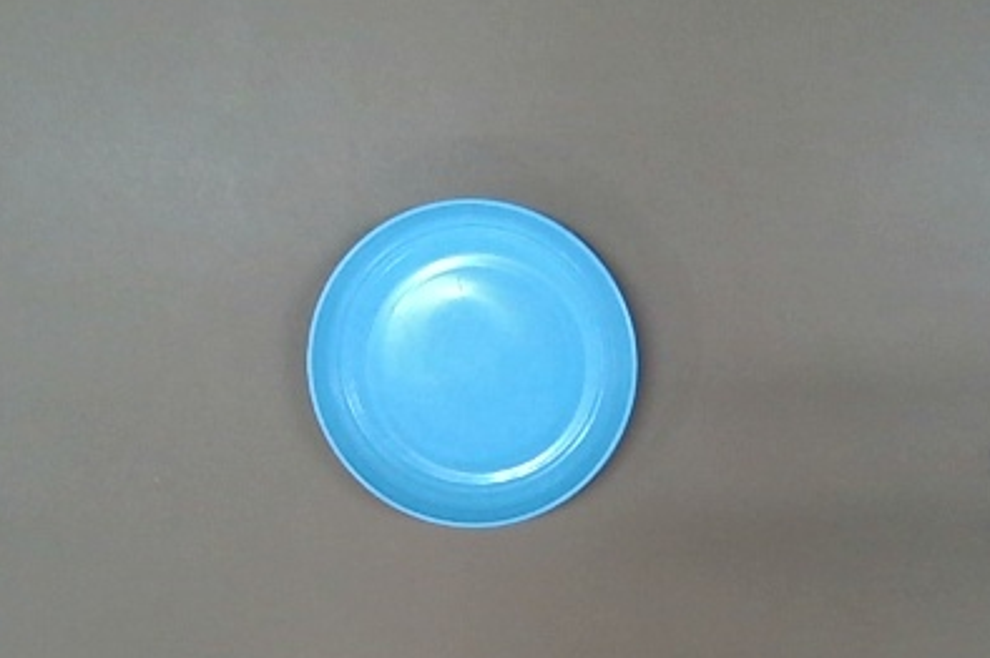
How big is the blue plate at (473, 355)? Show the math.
Physical span ≈ 20.0 cm
Edge pixels: (307, 364), (636, 364)
Span in pixels = 636 - 307 = 329 px
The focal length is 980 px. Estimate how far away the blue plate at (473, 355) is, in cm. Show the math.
Depth = focal length * physical span / span in pixels = 980 * 20.0 / 329 = 59.6 cm
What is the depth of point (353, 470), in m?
0.601
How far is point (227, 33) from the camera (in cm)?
57.6
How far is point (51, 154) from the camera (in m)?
0.588
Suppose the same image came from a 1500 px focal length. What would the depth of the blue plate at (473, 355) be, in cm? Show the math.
Depth = focal length * physical span / span in pixels = 1500 * 20.0 / 329 = 91.2 cm
